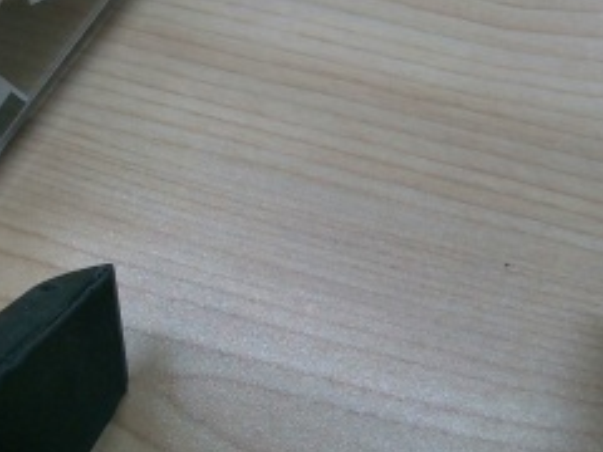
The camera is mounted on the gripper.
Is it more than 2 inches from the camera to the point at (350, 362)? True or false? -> True
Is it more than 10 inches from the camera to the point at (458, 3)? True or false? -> False
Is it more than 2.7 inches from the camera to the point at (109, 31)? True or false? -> True
